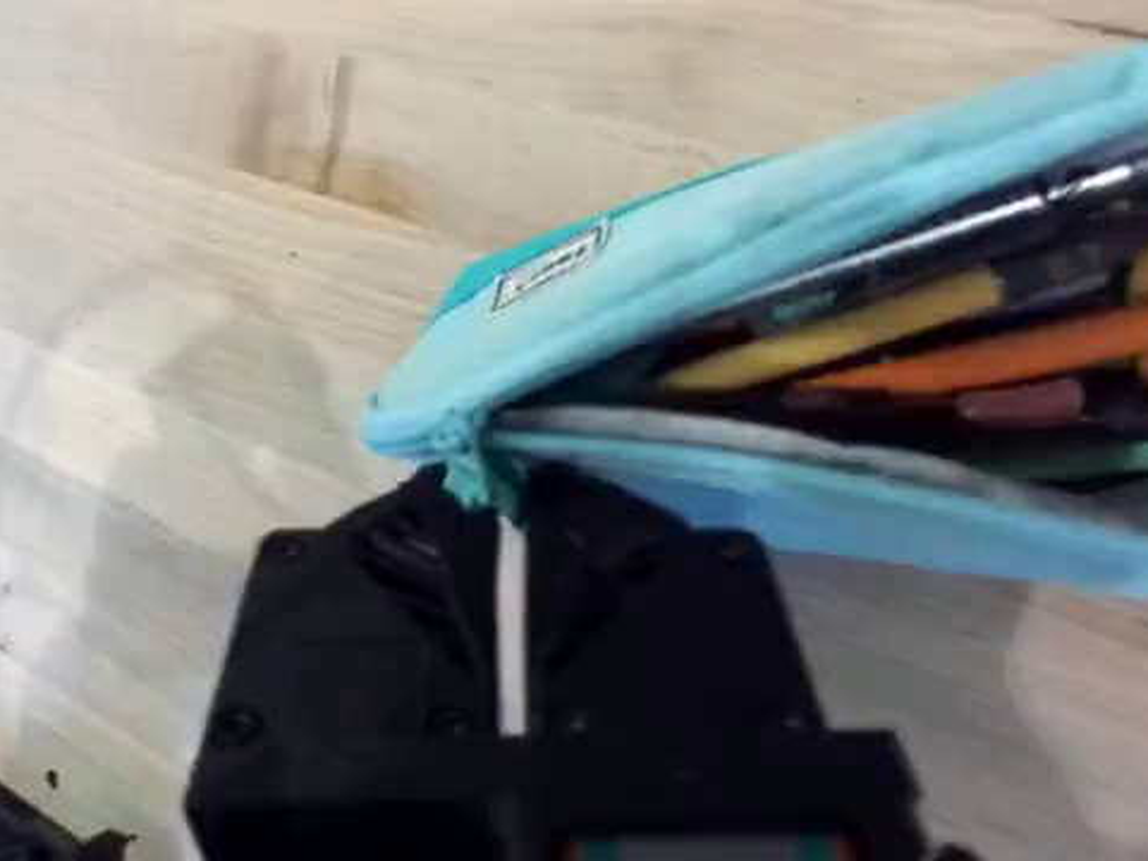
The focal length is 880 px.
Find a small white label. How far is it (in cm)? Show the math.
Pixel: (579, 249)
Edges: (492, 297), (604, 238)
Span in pixels = sqrt((604 - 492)**2 + (297 - 238)**2) = 127 px
Real span ~ 3.3 cm
Distance = focal length * real span / span in pixels = 880 * 3.3 / 127 = 22.9 cm
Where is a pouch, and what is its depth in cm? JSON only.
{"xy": [613, 283], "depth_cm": 19.6}
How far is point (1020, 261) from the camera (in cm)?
17.5
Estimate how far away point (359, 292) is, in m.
0.294
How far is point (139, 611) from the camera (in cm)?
34.7
